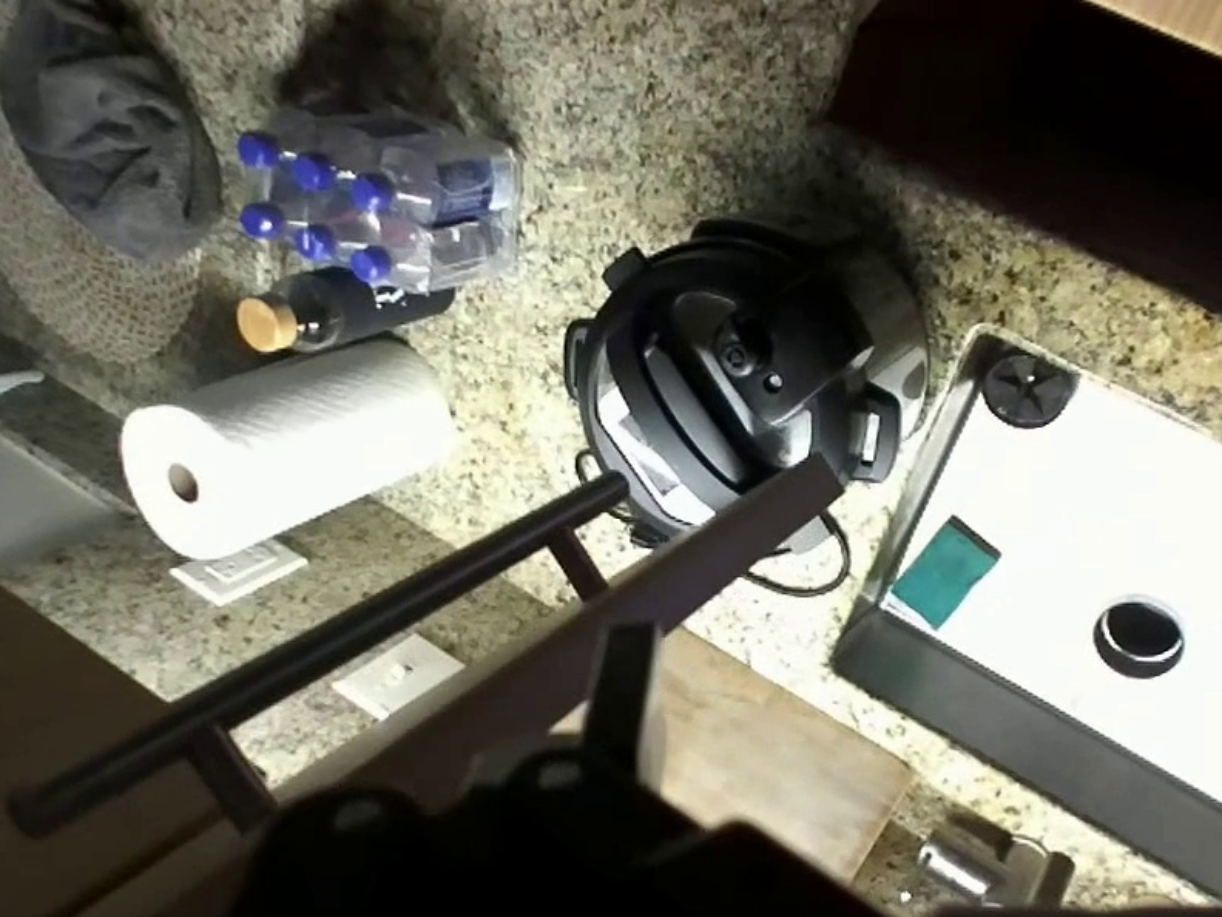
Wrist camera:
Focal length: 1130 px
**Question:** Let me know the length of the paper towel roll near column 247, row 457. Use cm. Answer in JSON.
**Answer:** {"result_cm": 32.1}

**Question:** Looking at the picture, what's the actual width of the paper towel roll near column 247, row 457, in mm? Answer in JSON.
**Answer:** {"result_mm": 160}

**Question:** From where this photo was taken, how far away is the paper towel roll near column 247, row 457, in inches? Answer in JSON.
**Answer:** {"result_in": 41.9}

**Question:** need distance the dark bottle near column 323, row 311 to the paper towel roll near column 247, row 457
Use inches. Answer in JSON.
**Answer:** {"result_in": 6.1}

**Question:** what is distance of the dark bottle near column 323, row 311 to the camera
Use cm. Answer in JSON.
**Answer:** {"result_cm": 107.0}

